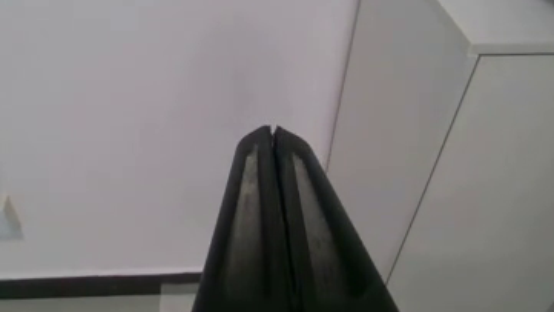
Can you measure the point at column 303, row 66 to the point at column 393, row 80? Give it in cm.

Around 18.9 centimetres.

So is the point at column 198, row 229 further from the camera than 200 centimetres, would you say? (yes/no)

No.

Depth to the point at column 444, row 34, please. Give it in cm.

Around 43.2 centimetres.

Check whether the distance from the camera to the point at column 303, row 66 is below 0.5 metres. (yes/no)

No.

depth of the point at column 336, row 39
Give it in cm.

Around 68.8 centimetres.

